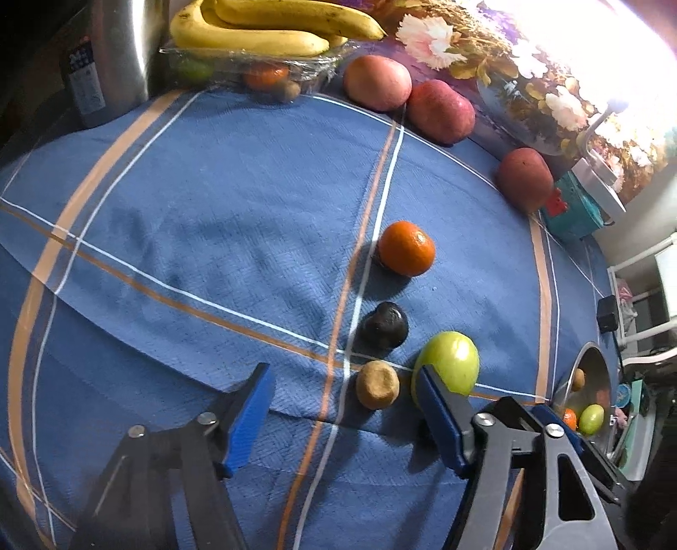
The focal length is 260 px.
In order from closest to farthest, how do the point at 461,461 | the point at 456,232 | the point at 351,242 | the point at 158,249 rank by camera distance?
the point at 461,461 → the point at 158,249 → the point at 351,242 → the point at 456,232

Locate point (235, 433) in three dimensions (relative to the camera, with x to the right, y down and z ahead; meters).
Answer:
(-0.033, 0.042, 0.067)

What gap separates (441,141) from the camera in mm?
234

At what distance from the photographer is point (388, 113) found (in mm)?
228

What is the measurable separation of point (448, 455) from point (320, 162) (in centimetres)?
19.8

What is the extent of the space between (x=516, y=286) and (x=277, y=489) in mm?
253

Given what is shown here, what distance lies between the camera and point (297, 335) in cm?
14.0

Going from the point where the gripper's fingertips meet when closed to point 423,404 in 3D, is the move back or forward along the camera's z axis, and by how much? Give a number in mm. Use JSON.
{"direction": "back", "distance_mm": 27}

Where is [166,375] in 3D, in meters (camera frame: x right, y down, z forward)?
(-0.094, 0.041, 0.111)

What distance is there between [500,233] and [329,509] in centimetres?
27.5

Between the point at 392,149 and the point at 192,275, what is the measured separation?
0.196 m

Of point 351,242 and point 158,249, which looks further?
point 351,242

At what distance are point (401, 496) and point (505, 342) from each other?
145 millimetres

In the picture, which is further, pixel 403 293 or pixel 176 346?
pixel 403 293

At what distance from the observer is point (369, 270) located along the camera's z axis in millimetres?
165

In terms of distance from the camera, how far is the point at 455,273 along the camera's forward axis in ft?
0.613

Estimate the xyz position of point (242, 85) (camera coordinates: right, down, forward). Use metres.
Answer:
(-0.097, -0.206, 0.175)

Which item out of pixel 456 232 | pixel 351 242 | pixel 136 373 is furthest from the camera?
pixel 456 232

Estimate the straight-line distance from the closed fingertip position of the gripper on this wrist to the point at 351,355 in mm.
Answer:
17

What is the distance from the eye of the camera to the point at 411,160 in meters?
0.211

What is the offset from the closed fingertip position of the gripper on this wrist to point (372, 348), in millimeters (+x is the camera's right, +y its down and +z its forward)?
(18, -4, 21)

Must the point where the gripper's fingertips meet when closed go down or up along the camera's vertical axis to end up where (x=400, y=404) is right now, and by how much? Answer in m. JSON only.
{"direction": "down", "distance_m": 0.031}

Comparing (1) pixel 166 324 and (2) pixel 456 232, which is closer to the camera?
(1) pixel 166 324

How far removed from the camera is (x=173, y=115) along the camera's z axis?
15.3 cm

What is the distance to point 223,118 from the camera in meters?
0.166

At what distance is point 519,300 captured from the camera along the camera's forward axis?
20.3 cm

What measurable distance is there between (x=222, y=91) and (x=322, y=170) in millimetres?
148
